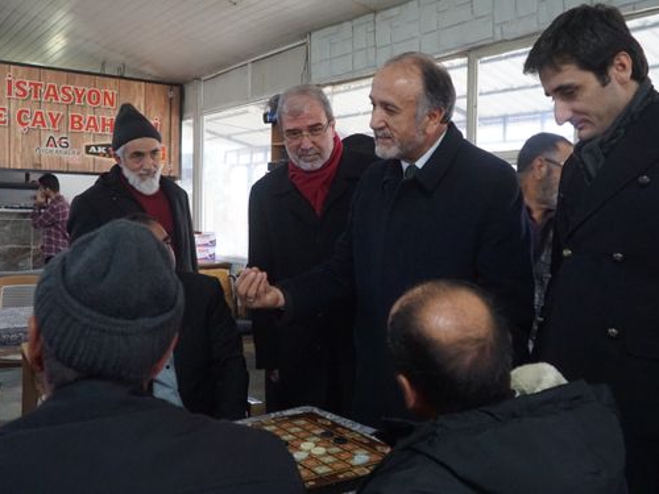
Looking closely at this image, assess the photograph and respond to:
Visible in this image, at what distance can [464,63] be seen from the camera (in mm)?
5666

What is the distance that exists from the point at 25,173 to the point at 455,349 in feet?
31.1

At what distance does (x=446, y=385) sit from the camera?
1.17 metres

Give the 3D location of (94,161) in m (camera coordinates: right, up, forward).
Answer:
(-3.05, 1.11, 9.13)

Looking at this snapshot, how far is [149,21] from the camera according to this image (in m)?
7.93

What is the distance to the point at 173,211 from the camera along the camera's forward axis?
11.8ft

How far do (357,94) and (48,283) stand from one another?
250 inches

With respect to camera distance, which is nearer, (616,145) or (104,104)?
(616,145)

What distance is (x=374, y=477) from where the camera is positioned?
107 centimetres

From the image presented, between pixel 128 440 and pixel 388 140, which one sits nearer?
pixel 128 440

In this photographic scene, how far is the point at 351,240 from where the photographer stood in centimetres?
233

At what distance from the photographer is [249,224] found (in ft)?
9.20

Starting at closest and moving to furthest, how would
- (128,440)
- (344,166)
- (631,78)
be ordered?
(128,440) < (631,78) < (344,166)

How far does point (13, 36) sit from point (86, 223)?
7071 millimetres

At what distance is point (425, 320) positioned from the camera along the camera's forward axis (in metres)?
1.18

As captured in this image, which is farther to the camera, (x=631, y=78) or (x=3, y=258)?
(x=3, y=258)

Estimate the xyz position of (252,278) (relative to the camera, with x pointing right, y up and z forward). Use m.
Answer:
(-0.23, -0.10, 2.12)

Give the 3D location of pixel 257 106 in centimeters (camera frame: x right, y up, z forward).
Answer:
(-89, 174, 862)

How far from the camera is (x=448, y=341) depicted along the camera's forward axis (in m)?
1.16

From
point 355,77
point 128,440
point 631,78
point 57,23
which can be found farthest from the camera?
point 57,23

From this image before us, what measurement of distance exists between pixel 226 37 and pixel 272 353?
19.5ft

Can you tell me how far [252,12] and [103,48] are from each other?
3.05 m

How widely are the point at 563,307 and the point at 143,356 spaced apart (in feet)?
3.71
